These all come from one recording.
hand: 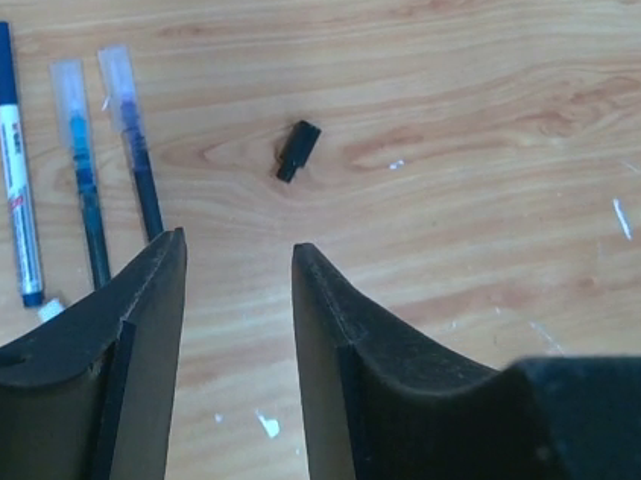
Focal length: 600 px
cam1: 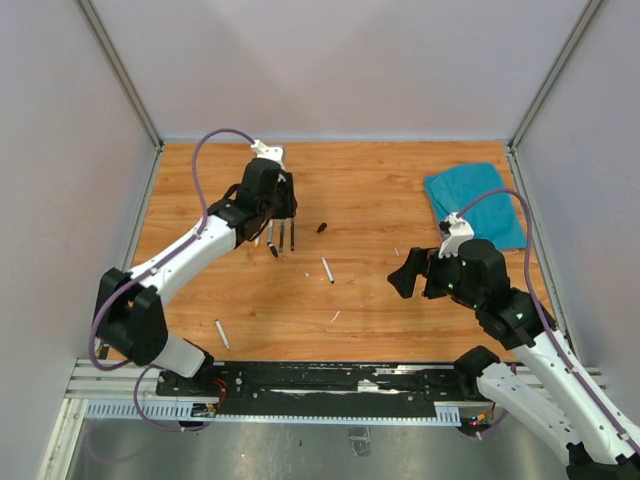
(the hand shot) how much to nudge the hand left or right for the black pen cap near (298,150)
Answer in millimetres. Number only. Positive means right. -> 30
